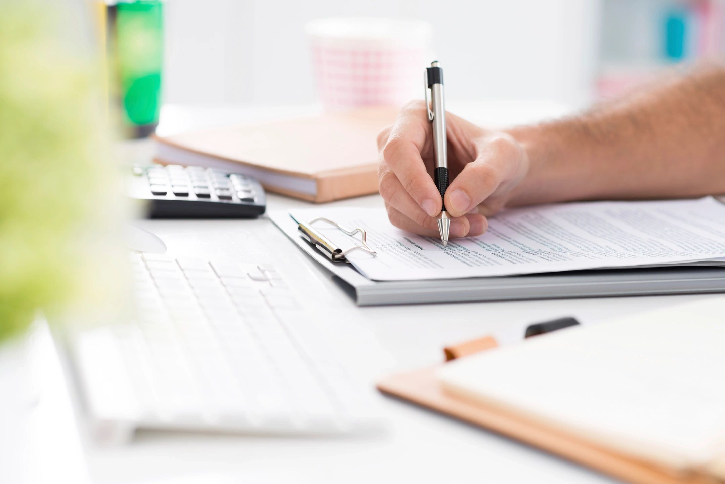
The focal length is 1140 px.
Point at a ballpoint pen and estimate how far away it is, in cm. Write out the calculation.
Location: (438, 138)
Endpoints: (433, 62), (446, 244)
Size in pixels = √((446 - 433)² + (244 - 62)²) = 182 px
True size ≈ 13.2 cm
Distance from the camera = focal length × true size / size in pixels = 1140 × 13.2 / 182 = 82.7 cm
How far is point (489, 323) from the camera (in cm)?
67.9
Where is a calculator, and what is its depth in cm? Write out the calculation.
Location: (196, 193)
Endpoints: (129, 186), (265, 200)
Size in pixels = √((265 - 129)² + (200 - 186)²) = 137 px
True size ≈ 10.5 cm
Distance from the camera = focal length × true size / size in pixels = 1140 × 10.5 / 137 = 87.4 cm
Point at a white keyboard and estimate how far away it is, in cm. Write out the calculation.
Location: (217, 357)
Endpoints: (75, 339), (369, 394)
Size in pixels = √((369 - 75)² + (394 - 339)²) = 299 px
True size ≈ 15.0 cm
Distance from the camera = focal length × true size / size in pixels = 1140 × 15.0 / 299 = 57.2 cm
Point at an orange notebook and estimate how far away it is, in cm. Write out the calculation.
Location: (291, 152)
Endpoints: (157, 152), (376, 152)
Size in pixels = 376 - 157 = 219 px
True size ≈ 19.1 cm
Distance from the camera = focal length × true size / size in pixels = 1140 × 19.1 / 219 = 99.4 cm
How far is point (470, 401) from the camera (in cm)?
56.5
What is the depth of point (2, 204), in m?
0.38
